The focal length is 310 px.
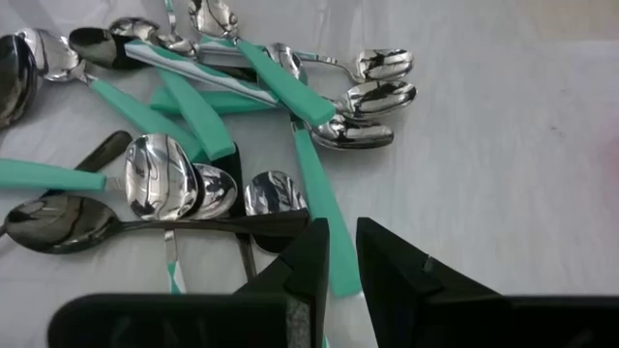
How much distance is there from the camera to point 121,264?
0.593ft

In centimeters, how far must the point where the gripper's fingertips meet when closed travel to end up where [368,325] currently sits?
8.9

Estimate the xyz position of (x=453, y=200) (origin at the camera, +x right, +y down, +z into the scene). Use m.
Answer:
(0.094, 0.016, 0.204)

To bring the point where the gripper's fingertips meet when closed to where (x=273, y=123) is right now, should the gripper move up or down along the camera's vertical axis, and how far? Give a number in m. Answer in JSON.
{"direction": "up", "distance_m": 0.058}

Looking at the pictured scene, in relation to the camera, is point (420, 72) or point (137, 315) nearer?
point (137, 315)

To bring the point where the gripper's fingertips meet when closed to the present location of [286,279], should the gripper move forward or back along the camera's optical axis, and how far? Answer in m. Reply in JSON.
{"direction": "back", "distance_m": 0.046}

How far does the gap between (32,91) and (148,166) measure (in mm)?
130

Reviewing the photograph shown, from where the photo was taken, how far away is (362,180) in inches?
8.31

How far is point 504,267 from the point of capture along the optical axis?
18.4 cm

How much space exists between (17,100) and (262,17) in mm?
202

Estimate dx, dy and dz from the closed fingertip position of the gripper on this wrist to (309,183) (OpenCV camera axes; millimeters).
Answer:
(-12, -14, 89)

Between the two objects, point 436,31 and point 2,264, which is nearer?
point 2,264

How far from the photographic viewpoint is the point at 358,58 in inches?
10.13

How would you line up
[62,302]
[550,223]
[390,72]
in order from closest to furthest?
[62,302]
[550,223]
[390,72]

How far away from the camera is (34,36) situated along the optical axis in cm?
23.4

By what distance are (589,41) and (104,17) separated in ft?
1.457

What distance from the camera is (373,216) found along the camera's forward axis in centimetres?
19.9

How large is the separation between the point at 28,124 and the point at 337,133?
227 millimetres

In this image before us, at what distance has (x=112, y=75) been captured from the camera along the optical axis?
0.829 feet

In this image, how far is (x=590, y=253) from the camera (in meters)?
0.188

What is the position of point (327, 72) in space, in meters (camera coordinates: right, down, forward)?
(0.014, -0.086, 0.259)

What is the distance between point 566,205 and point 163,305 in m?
0.251

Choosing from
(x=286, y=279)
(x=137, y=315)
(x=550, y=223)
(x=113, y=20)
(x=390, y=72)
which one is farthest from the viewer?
(x=113, y=20)

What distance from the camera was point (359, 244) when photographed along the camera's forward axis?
0.103m

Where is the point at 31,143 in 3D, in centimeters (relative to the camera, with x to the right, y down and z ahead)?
(-19.9, -2.3, 22.0)

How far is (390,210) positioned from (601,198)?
143mm

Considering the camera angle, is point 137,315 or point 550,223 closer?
point 137,315
